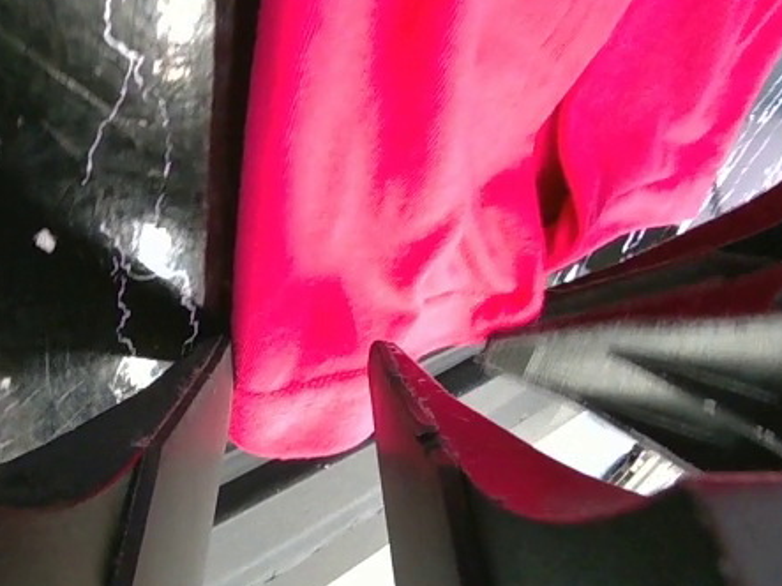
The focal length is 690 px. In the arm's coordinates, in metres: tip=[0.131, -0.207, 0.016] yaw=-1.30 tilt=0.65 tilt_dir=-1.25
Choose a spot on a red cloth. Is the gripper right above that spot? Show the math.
Red cloth: pixel (525, 30)
Where the gripper would land: (293, 351)
Error right in the image ≈ 0.062 m
Error up in the image ≈ 0.053 m
Image right, in the arm's axes = (cos(yaw), sin(yaw)) = (cos(-1.30), sin(-1.30)) = (0.267, -0.964)
Image up, in the arm's axes = (-sin(yaw), cos(yaw)) = (0.964, 0.267)
Move = error right · image right + error up · image up = 0.062 · (0.267, -0.964) + 0.053 · (0.964, 0.267) = (0.068, -0.046) m
Goal = tip + move = (0.131, -0.207) + (0.068, -0.046) = (0.199, -0.253) m
Length of the move = √(0.068² + (-0.046)²) = 0.082 m
Lined up (within 0.02 m)? 0.082 ≥ 0.02, so no
